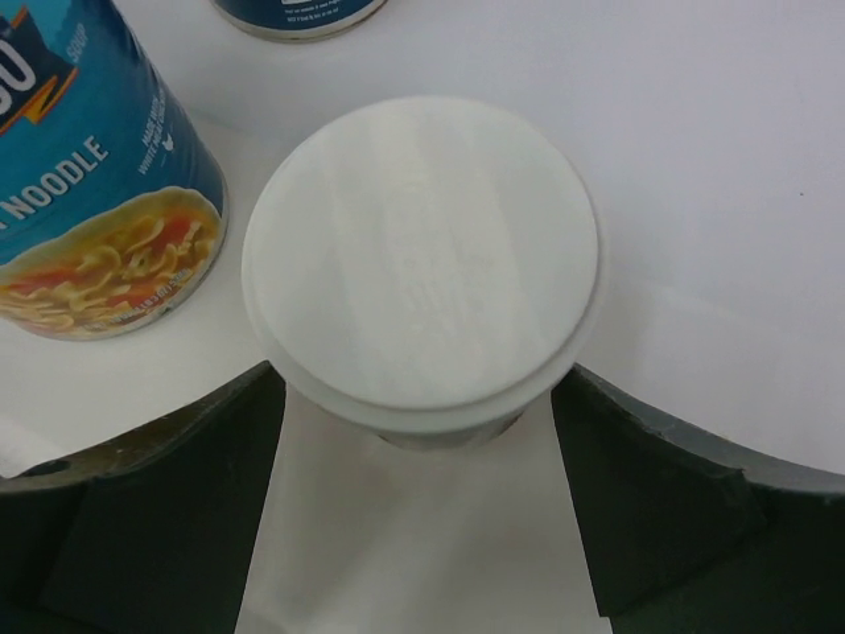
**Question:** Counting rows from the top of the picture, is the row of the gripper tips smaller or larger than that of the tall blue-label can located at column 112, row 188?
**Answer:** Larger.

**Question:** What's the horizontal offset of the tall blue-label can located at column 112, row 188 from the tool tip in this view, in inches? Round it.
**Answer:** 3 inches left.

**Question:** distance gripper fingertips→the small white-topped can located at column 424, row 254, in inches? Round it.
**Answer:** 3 inches.

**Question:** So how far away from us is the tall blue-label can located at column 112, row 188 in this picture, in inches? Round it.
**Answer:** 5 inches.

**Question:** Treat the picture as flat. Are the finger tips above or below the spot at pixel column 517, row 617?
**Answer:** Above.

